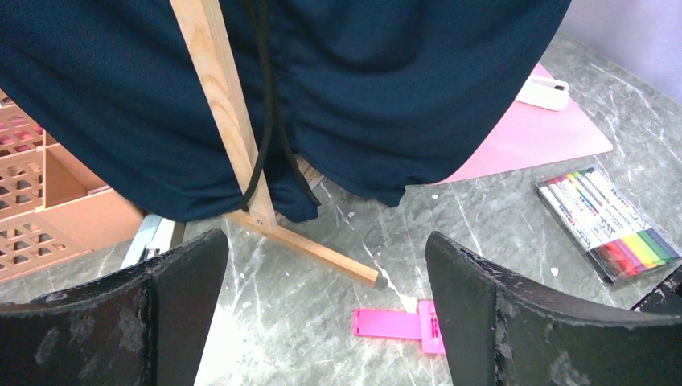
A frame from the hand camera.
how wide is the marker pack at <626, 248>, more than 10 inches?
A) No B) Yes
A
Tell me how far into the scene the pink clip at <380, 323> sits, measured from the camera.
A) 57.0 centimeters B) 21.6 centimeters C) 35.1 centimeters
C
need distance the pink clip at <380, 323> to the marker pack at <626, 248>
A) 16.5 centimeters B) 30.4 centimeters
B
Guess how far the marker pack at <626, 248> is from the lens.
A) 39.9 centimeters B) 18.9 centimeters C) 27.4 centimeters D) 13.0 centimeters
A
